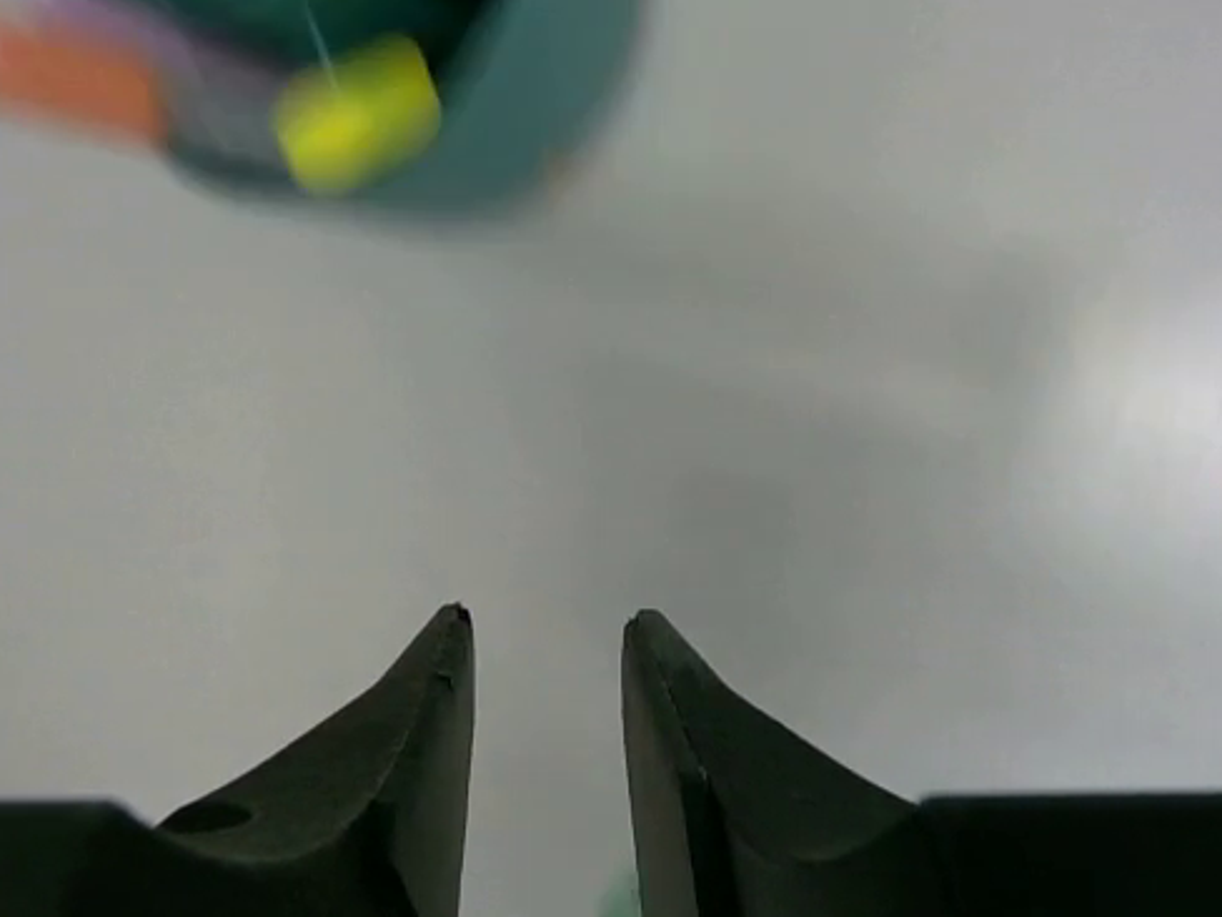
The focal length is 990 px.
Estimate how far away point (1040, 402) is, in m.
0.281
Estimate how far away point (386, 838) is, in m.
0.069
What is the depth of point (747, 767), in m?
0.085
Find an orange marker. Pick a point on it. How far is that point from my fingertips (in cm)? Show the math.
Where the fingertips would meet: pixel (548, 624), depth ≈ 14.9 cm
Orange marker: pixel (78, 81), depth ≈ 25.2 cm
Forward = object depth - fingertip depth = 25.2 - 14.9 = 10.3 cm
Right of the fingertips ≈ -12.3 cm
Down from the fingertips ≈ -12.4 cm
Straight-line distance = √(forward² + right² + down²) = √(10.3² + (-12.3)² + (-12.4)²) = 20.3 cm
